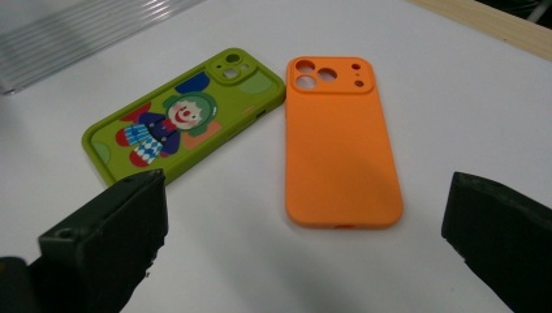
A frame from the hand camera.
Q1. Can you estimate how long the green case at <173, 127> is?
A1. Around 0.149 m, longest side.

Q2. How far is it from the green case at <173, 127> over to the orange phone case at <341, 181>?
A2. That's roughly 0.129 m.

Q3. Would the orange phone case at <341, 181> make it through a 0.04 m-wide passage?
A3. no

